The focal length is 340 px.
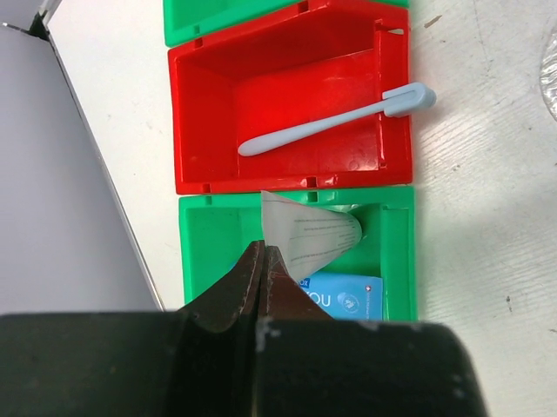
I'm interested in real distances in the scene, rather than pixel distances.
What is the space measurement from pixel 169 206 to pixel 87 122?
0.20 m

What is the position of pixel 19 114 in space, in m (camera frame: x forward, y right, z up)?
(0.470, -0.357, 0.137)

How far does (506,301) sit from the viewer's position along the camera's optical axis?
241mm

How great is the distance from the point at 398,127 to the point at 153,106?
0.29 metres

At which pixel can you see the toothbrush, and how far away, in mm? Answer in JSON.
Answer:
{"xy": [331, 122], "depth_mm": 253}

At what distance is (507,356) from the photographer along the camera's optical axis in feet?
0.80

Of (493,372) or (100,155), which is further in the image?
(100,155)

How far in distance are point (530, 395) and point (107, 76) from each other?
0.54 meters

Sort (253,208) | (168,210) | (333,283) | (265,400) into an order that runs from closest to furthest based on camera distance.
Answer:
(265,400), (333,283), (253,208), (168,210)

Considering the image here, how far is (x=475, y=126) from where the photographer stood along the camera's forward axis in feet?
0.79

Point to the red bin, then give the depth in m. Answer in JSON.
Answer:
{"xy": [200, 113], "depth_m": 0.298}

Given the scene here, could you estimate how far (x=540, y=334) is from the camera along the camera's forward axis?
0.23 meters

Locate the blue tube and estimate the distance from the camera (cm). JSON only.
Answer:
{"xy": [344, 300], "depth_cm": 25.6}

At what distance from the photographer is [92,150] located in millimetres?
532

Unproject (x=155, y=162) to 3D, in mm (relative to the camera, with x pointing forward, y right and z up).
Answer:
(410, -146, 60)

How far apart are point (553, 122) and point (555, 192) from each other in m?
0.04

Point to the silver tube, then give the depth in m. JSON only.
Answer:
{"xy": [315, 230], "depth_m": 0.195}

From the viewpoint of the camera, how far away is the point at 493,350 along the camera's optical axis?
0.812 feet

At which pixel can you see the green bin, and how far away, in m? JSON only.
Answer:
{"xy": [396, 252], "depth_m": 0.237}

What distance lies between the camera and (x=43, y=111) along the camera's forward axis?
50.0 cm

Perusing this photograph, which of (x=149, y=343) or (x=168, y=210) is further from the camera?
(x=168, y=210)

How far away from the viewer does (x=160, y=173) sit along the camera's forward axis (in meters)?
0.41
